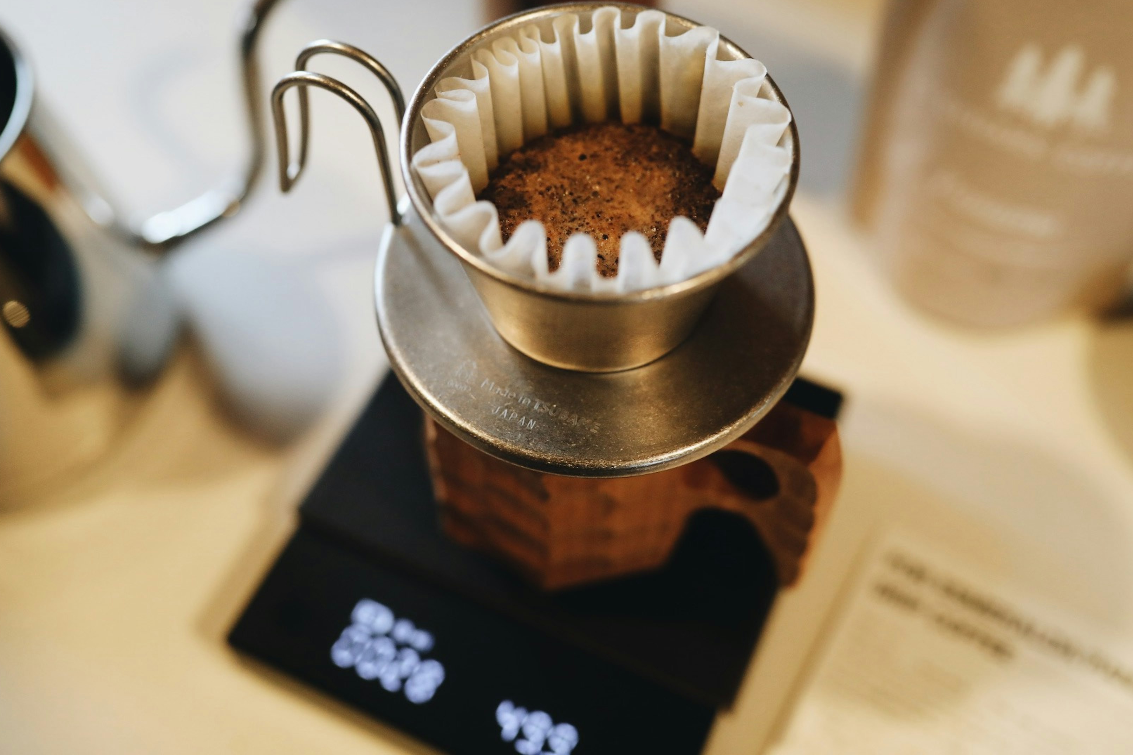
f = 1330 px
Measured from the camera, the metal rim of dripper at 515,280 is 0.307 m away.
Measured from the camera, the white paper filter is 0.366 m away.
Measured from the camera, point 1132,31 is 0.439 m away.
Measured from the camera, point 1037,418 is 0.548 m away.
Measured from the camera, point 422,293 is 0.378 m away.
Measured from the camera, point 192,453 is 0.538 m away.
